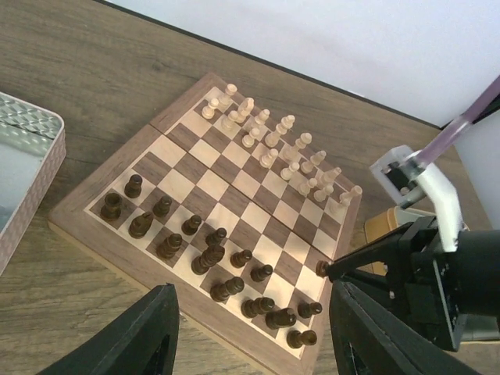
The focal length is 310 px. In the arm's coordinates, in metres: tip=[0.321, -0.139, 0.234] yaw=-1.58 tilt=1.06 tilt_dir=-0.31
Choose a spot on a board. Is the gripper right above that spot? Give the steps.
Board: pixel (188, 159)
Spot straight below the gripper: (137, 349)
Gap right in the image: about 0.016 m
Gap up in the image: about 0.190 m
Image right, in the arm's axes = (cos(yaw), sin(yaw)) = (cos(-1.58), sin(-1.58)) = (-0.009, -1.000)
Image up, in the arm's axes = (-sin(yaw), cos(yaw)) = (1.000, -0.009)
Move = gap right * image right + gap up * image up = 0.016 * (-0.009, -1.000) + 0.190 * (1.000, -0.009) = (0.190, -0.018) m
Target = tip + move = (0.321, -0.139) + (0.190, -0.018) = (0.511, -0.157) m
Distance to move = sqrt(0.190^2 + (-0.018)^2) = 0.191 m
Lined up (within 0.02 m)? 0.191 >= 0.02, so no
